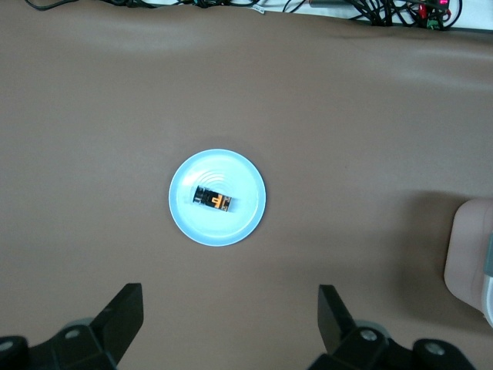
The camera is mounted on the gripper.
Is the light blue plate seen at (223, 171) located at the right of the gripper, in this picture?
no
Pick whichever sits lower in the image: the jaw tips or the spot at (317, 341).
the spot at (317, 341)
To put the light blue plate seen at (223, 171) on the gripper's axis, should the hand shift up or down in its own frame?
up
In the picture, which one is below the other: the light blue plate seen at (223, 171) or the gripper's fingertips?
the gripper's fingertips
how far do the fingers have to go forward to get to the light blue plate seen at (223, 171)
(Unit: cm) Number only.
42.8
